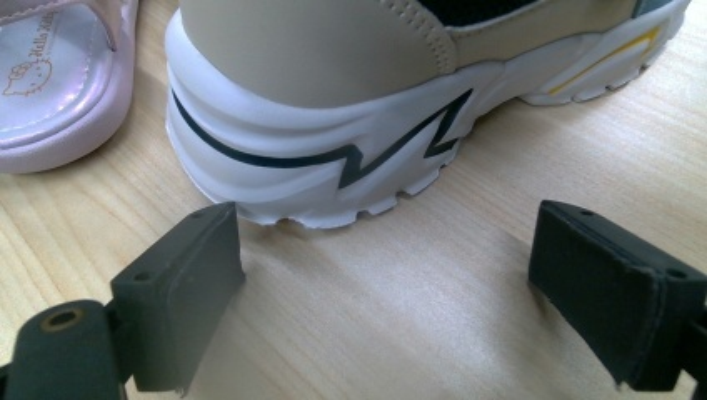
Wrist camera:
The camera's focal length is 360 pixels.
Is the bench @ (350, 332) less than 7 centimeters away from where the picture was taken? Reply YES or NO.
NO.
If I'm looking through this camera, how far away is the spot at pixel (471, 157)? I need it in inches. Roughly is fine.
5 inches.
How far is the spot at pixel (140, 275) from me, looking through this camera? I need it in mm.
61 millimeters.
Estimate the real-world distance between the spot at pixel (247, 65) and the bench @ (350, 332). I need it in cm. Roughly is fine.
7 centimeters.
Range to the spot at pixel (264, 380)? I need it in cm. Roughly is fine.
9 centimeters.
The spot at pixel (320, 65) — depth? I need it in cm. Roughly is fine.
7 centimeters.
